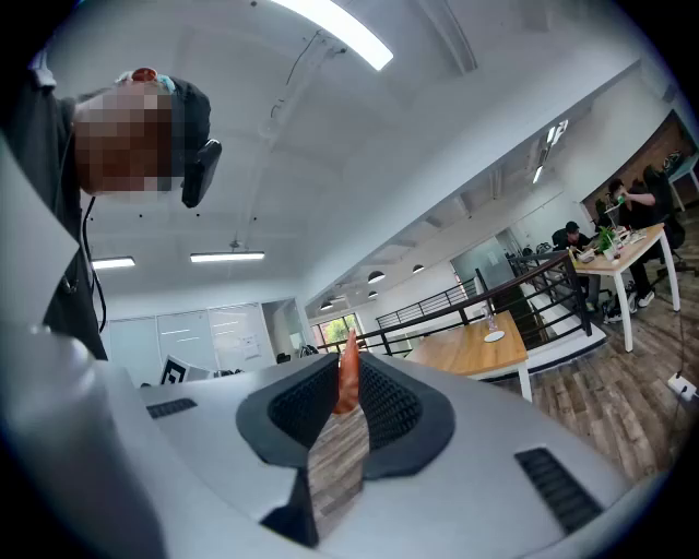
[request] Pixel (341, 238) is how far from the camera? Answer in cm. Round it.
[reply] By my estimate, pixel (341, 238) is 295cm from the camera.
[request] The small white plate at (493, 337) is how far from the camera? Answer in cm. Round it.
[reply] By my estimate, the small white plate at (493, 337) is 90cm from the camera.
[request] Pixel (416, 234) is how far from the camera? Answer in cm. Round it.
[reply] By my estimate, pixel (416, 234) is 598cm from the camera.
